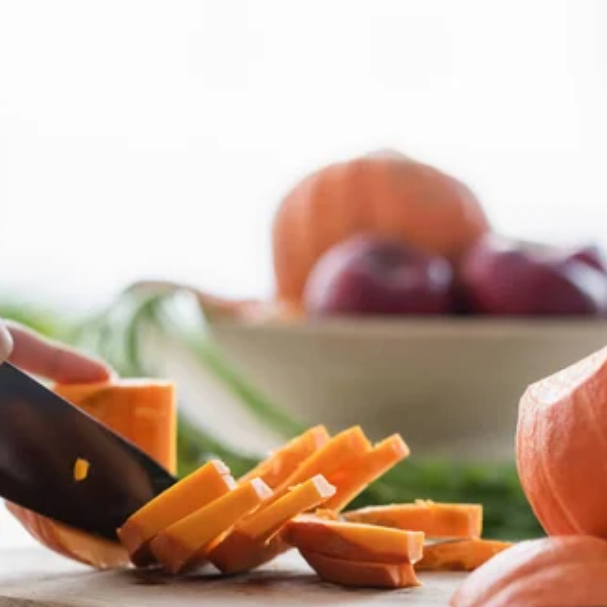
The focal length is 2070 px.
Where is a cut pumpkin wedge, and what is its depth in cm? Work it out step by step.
Location: (353, 540)
Edges: (283, 530), (423, 549)
Apparent size = √((423 − 283)² + (549 − 530)²) = 141 px
True size ≈ 5.4 cm
Distance = focal length × true size ÷ apparent size = 2070 × 5.4 ÷ 141 = 79.3 cm
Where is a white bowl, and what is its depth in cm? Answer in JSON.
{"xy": [394, 374], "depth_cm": 117.9}
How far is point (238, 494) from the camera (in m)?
0.790
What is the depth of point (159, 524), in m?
0.812
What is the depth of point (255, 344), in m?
1.228
